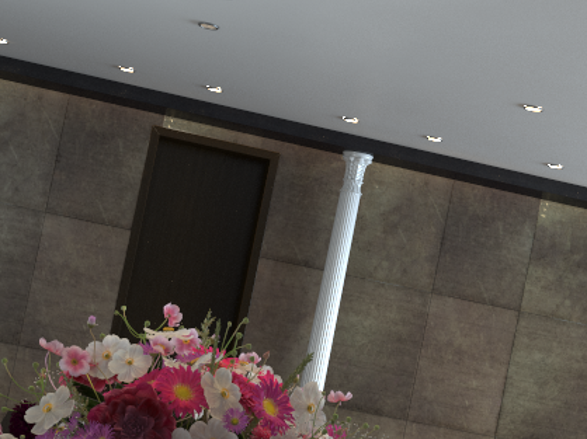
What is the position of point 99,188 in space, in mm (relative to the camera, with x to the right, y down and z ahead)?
(-1449, -228, 9260)

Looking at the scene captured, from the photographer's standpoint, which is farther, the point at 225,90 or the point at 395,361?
the point at 395,361

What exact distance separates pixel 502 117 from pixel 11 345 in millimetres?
3969

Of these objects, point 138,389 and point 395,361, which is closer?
point 138,389

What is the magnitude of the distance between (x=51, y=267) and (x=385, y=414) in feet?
9.11

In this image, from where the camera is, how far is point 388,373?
9.55 meters

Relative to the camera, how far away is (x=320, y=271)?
31.2 feet

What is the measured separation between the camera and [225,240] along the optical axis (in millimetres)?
9632

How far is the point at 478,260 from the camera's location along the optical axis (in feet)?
31.9

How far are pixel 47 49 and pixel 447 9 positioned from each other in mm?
3560

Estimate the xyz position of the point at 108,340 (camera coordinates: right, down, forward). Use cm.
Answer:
(-25, 17, 169)

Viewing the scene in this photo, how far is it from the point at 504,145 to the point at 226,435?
707 centimetres

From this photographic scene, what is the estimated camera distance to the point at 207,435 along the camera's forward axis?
1.53 metres

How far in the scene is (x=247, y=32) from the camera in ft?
21.9

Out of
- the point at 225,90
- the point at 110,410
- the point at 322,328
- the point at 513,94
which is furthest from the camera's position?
the point at 322,328

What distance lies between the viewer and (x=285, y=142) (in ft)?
31.1

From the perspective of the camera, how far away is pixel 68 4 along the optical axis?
6.83 meters

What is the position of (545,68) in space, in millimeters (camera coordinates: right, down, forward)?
(1229, -736, 6188)

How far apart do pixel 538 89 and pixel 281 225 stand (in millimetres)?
3226

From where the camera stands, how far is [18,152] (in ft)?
30.1

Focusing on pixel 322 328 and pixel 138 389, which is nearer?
pixel 138 389

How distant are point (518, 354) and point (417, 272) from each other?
1030 mm

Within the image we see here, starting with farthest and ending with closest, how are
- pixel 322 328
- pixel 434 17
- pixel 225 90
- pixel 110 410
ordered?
pixel 322 328 → pixel 225 90 → pixel 434 17 → pixel 110 410
